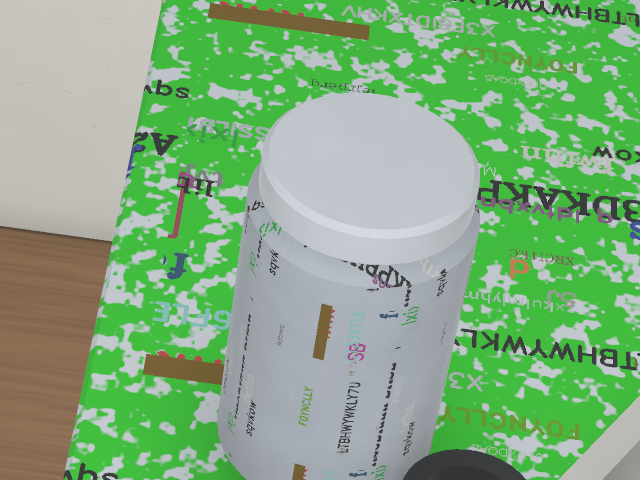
Measured from the camera, the point at (201, 37) sits behind the jar @ (347, 290) by 0.26 meters.
The depth at the point at (637, 476) is 0.78 meters.
The camera sees the point at (363, 137) at a depth of 0.76 meters.
Looking through the camera, the point at (282, 383) is about 0.78 meters away.
Of the point at (17, 440) and the point at (529, 348), the one farther from the camera is the point at (17, 440).
